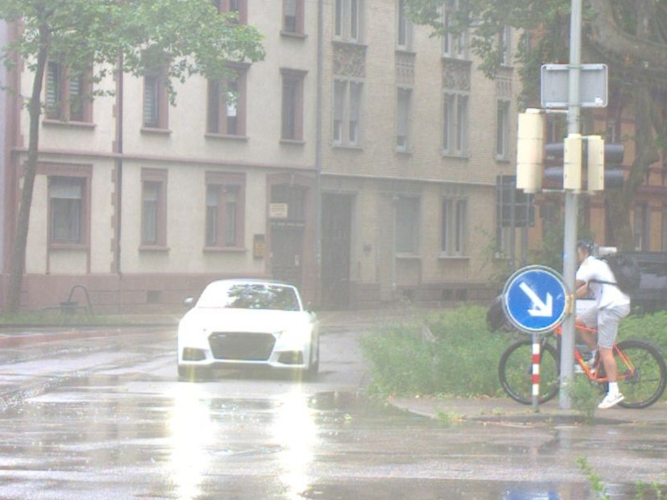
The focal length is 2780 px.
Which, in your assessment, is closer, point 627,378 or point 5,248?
point 627,378

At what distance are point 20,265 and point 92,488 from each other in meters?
56.3

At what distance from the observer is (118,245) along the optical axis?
7613 cm

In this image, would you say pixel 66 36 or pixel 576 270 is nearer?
pixel 576 270

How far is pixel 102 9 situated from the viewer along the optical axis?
207ft

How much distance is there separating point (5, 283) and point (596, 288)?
150 ft

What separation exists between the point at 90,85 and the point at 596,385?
160 ft

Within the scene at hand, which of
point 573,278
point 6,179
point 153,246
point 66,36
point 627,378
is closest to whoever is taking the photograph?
point 573,278

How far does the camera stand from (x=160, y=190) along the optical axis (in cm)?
7819

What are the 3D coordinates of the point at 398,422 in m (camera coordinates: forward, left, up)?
(27.68, -0.65, -1.70)

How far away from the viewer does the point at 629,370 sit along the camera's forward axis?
99.5 ft

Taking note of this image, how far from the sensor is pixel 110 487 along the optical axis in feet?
55.0

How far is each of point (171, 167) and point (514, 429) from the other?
168 ft

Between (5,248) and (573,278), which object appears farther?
(5,248)

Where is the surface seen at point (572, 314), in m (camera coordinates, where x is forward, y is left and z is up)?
(27.72, -2.37, -0.63)

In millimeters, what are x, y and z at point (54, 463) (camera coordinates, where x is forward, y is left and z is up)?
(19022, 1918, -1451)

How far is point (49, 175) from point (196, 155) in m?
7.40

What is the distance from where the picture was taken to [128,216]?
76.6 m

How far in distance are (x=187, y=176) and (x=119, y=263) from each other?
437cm

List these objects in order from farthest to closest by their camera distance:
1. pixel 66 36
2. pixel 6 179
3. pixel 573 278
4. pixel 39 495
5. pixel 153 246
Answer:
1. pixel 153 246
2. pixel 6 179
3. pixel 66 36
4. pixel 573 278
5. pixel 39 495

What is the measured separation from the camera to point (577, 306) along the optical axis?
27714mm

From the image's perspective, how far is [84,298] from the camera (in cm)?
7463

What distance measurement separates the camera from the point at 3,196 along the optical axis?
71770 mm
